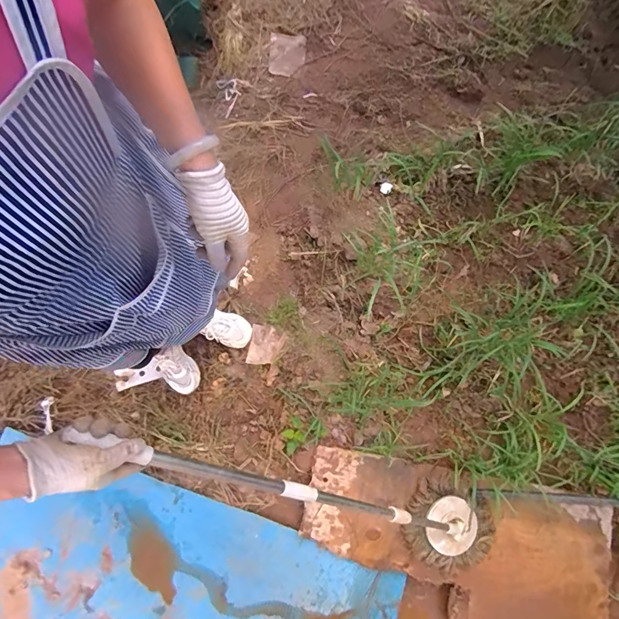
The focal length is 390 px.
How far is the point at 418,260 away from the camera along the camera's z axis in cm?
124.6

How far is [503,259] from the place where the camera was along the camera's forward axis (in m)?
1.352

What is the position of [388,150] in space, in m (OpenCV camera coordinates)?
(0.281, -0.565, 1.393)

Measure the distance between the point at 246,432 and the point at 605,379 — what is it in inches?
44.42

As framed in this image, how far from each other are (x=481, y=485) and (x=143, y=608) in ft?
3.318

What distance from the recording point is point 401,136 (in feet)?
4.680

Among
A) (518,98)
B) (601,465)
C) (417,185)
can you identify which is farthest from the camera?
(518,98)

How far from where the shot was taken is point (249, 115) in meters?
1.453

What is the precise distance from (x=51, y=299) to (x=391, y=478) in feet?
3.273

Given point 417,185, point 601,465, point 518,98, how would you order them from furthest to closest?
point 518,98, point 417,185, point 601,465

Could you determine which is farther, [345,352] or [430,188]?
[430,188]

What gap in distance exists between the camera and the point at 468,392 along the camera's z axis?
1254 millimetres

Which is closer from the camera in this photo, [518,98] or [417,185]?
[417,185]

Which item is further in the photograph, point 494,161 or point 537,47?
point 537,47

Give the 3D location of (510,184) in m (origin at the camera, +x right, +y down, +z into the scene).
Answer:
(0.694, -0.432, 1.357)

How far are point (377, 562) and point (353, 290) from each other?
782 millimetres

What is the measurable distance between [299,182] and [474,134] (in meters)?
0.642

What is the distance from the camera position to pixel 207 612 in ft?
3.612

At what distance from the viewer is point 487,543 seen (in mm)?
1121

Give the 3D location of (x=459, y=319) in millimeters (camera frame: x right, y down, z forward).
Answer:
(487, 32, 1270)

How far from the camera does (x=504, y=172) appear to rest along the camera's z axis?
1.341 m

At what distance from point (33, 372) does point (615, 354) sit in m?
1.851

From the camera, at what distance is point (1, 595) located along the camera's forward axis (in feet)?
3.616
